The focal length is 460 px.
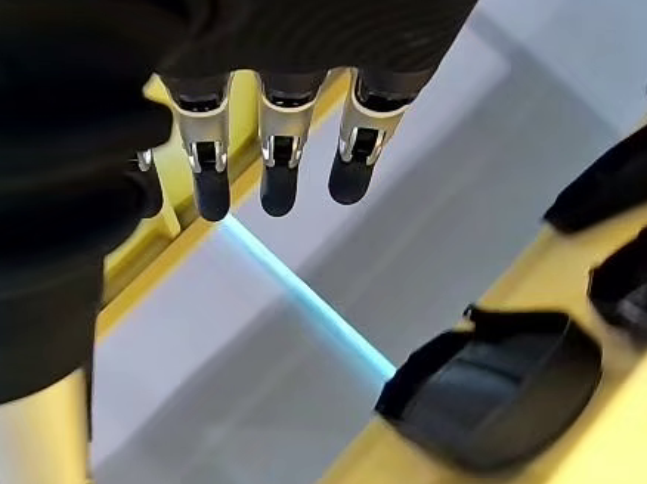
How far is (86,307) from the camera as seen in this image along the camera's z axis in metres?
0.079

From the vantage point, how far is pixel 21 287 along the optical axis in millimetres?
62

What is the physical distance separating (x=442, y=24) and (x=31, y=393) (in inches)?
4.05

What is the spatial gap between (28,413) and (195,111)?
10.1 centimetres

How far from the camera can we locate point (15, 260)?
0.060m

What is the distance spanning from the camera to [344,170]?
19.9cm

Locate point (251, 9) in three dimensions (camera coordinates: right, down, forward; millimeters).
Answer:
(-12, -36, 76)

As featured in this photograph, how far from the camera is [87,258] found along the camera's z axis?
0.068 metres

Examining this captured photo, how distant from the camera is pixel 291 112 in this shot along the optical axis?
6.70 inches

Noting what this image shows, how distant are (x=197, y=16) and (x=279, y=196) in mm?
156

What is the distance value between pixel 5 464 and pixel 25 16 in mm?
93

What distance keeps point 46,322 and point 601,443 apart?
1.087 ft

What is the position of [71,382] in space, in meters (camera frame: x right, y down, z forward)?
(-0.052, 0.029, 0.088)

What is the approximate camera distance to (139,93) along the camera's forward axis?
64 mm

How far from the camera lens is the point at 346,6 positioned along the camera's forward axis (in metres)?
0.083

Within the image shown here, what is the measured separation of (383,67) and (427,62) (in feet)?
0.039

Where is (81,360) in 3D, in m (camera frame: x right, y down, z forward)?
(-0.049, 0.024, 0.088)

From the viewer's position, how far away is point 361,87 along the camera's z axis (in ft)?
0.450
